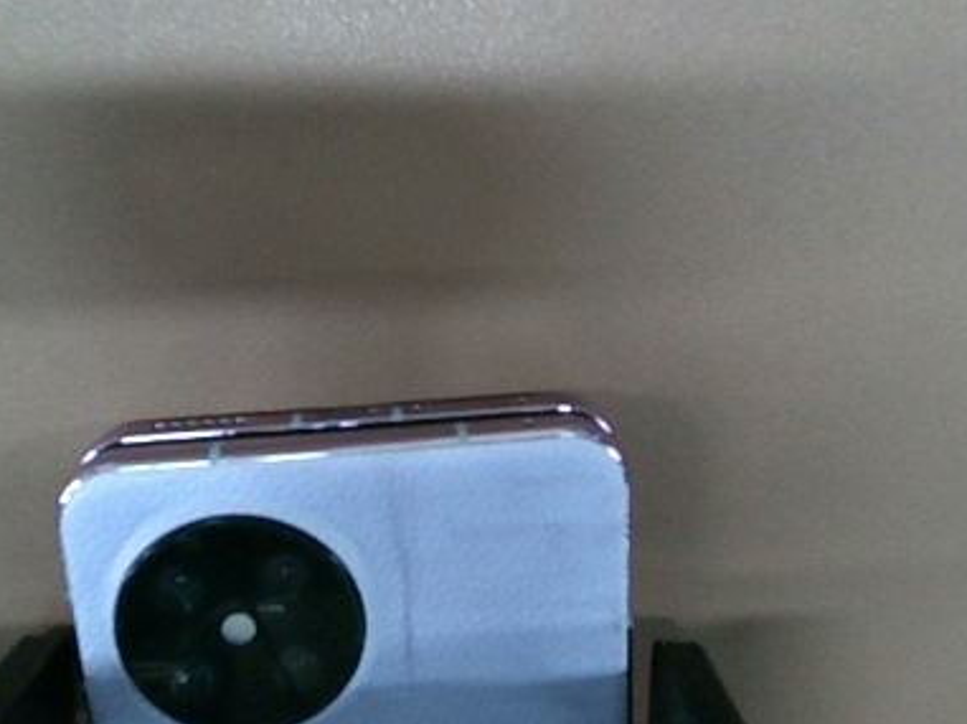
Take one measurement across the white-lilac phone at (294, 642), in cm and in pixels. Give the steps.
Real size: about 7.2 cm
Opposite edges: (79, 642), (625, 642)
Size in the image = 625 - 79 = 546 px
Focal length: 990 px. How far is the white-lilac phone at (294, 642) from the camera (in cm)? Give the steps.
Depth = focal length * real size / size in the image = 990 * 7.2 / 546 = 13.1 cm
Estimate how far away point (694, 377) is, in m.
0.139
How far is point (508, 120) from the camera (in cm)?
12.9
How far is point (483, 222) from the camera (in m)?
0.132
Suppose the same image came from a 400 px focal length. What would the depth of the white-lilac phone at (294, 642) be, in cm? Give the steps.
Depth = focal length * real size / size in the image = 400 * 7.2 / 546 = 5.3 cm
